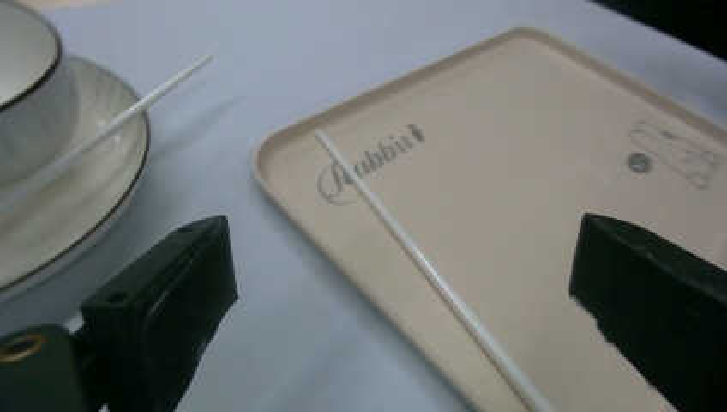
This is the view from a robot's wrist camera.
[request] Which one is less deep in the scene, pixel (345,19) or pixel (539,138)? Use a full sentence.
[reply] Between pixel (539,138) and pixel (345,19), the nearer to the camera turns out to be pixel (539,138).
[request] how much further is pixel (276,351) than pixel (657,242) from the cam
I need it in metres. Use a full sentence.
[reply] Along the optical axis, pixel (276,351) is offset behind pixel (657,242) by 0.096 metres.
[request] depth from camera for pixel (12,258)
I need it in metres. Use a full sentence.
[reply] Judging by eye, pixel (12,258) is 0.166 metres from the camera.
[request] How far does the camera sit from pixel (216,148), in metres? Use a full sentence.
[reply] Relative to the camera, pixel (216,148) sits at a depth of 0.240 metres.
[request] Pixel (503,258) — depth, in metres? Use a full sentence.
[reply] Pixel (503,258) has a depth from the camera of 0.223 metres.
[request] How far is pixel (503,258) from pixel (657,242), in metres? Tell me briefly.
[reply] Straight-line distance, pixel (503,258) to pixel (657,242): 0.152 metres.
